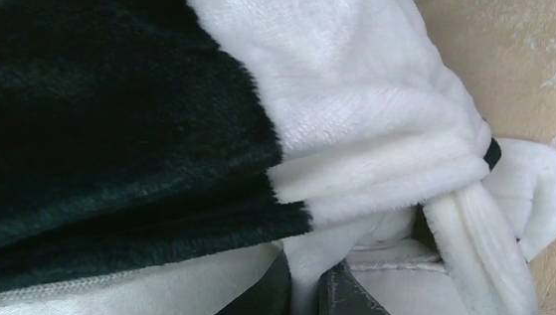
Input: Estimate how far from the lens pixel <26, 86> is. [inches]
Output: Maybe 5.2 inches.
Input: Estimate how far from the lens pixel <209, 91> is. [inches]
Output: Maybe 5.3 inches.
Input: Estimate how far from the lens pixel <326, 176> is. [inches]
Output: Maybe 5.1 inches.
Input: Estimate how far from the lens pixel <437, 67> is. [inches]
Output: Maybe 6.0 inches.
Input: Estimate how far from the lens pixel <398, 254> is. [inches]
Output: Maybe 6.1 inches.
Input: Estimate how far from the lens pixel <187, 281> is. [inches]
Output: Maybe 5.7 inches.
